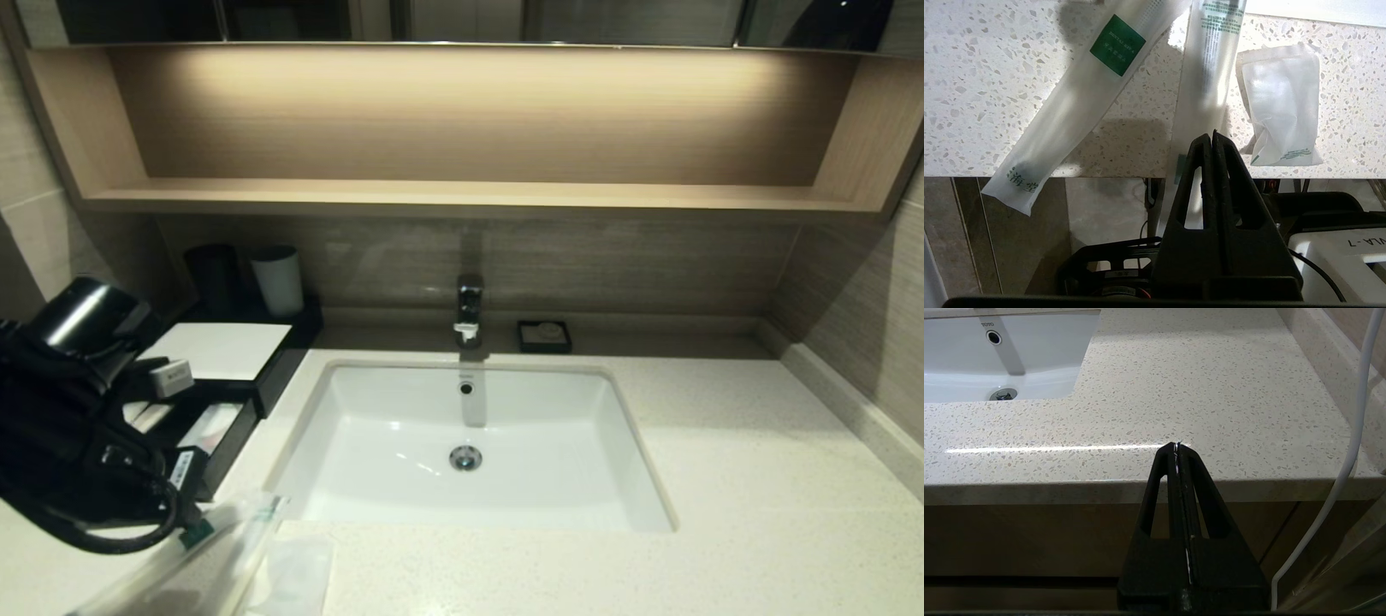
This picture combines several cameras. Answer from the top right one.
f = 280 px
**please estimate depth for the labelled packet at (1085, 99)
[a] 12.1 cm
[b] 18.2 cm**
b

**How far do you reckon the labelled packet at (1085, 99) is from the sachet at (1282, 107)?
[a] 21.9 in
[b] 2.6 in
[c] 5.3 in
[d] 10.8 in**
c

